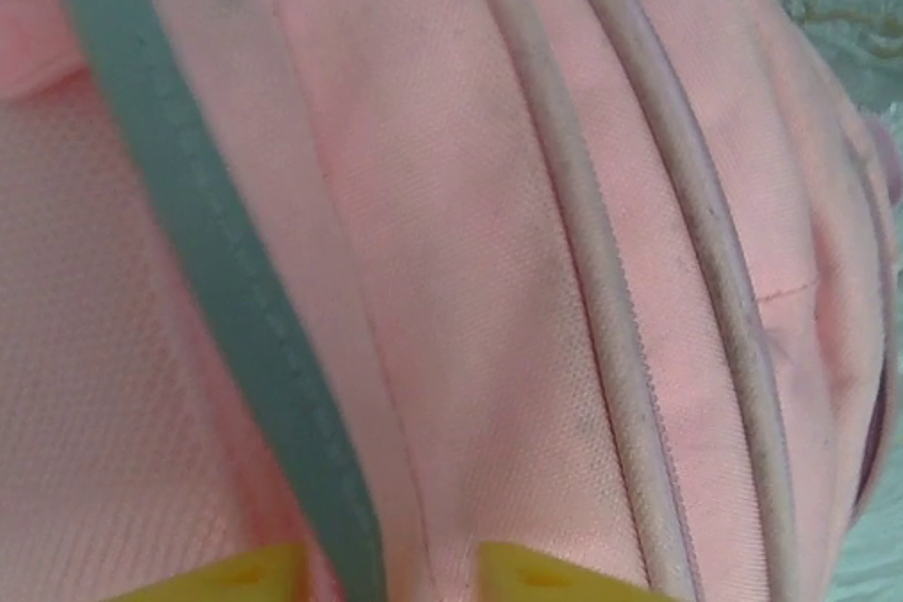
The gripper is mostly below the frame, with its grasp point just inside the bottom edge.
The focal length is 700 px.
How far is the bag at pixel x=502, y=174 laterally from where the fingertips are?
right: 1.7cm

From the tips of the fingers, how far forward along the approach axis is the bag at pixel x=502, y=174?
about 4.2cm

